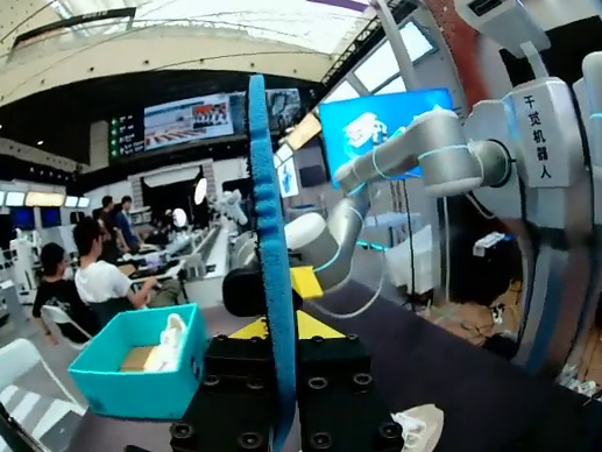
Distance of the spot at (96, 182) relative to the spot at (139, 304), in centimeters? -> Around 674.6 centimeters
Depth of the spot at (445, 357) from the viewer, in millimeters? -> Around 451 millimeters
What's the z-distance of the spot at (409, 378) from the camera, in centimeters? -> Around 42.7 centimeters
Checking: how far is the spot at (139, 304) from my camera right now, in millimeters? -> Around 1267 millimeters
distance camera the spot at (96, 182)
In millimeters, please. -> Around 5368 millimeters
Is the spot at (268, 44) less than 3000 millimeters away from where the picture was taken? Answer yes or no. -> No
